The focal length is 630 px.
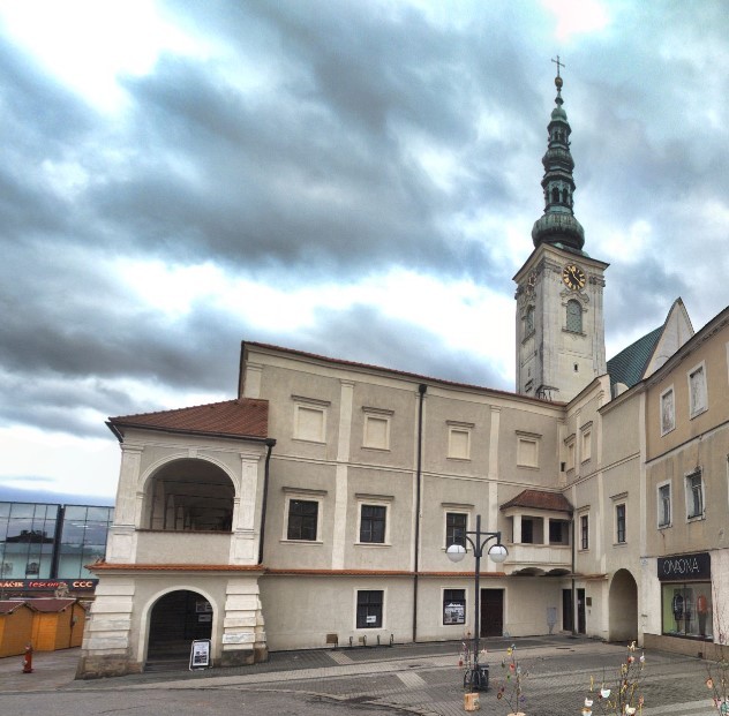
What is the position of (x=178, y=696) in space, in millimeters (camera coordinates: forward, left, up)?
(16172, 4780, -8702)

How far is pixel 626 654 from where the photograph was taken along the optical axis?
21.9 metres

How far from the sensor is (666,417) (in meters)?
23.5

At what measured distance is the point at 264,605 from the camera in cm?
2455

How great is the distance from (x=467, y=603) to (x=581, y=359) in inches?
955

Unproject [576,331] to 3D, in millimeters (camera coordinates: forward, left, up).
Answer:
(47219, -15858, 1988)

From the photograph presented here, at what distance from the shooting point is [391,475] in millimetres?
28469

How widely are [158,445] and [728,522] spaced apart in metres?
18.5

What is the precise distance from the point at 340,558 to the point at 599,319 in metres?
31.1

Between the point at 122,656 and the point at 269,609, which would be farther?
the point at 269,609

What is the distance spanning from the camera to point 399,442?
29.0 metres

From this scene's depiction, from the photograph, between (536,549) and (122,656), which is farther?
(536,549)

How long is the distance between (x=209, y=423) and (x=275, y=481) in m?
4.41

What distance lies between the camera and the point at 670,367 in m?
23.2

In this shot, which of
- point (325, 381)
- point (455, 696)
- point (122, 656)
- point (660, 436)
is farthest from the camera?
point (325, 381)

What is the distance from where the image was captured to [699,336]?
21.1 metres

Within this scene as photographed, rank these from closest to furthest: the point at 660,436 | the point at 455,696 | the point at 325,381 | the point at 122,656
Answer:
the point at 455,696 → the point at 122,656 → the point at 660,436 → the point at 325,381

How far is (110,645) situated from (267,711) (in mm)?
8042

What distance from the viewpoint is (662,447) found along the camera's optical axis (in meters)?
23.4

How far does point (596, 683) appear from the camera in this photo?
1625cm

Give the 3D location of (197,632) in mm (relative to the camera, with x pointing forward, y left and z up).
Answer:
(27219, 7198, -11856)

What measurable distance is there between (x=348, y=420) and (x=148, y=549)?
34.3 feet
